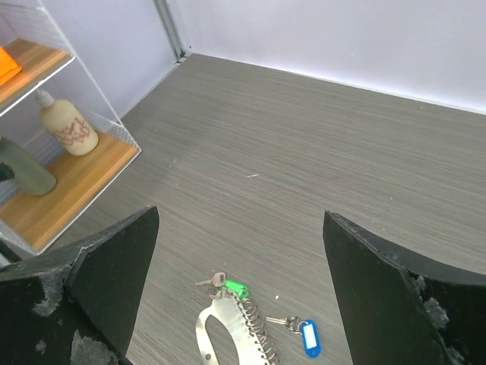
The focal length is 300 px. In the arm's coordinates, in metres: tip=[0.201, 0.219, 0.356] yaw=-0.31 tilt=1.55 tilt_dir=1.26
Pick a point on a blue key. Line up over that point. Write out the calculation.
Blue key: at (309, 334)
Going straight down, the gripper lands at: (293, 344)
Error right in the picture ≈ 0.024 m
Error up in the picture ≈ 0.010 m
Picture right, in the arm's axes = (cos(yaw), sin(yaw)) = (cos(-0.31), sin(-0.31)) = (0.952, -0.305)
Picture up, in the arm's axes = (-sin(yaw), cos(yaw)) = (0.305, 0.952)
Move = error right × picture right + error up × picture up = 0.024 × (0.952, -0.305) + 0.010 × (0.305, 0.952) = (0.026, 0.002) m
Target = tip + move = (0.201, 0.219) + (0.026, 0.002) = (0.227, 0.221) m
Distance to move = √(0.026² + 0.002²) = 0.026 m
Lined up already (within 0.02 m)? 0.026 ≥ 0.02, so no
